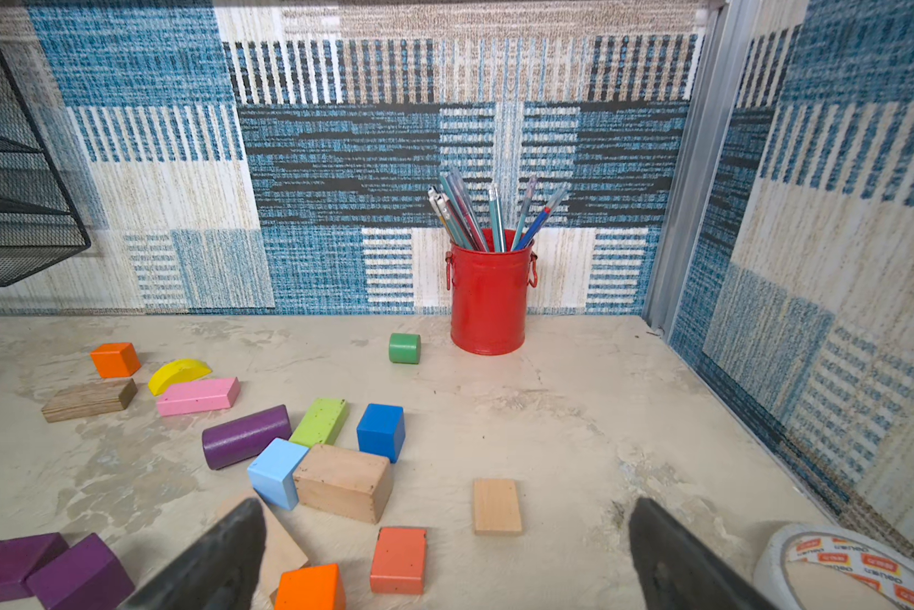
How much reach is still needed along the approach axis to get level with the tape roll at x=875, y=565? 69 mm
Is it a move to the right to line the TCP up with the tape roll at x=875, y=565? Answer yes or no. yes
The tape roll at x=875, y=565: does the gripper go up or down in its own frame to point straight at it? down
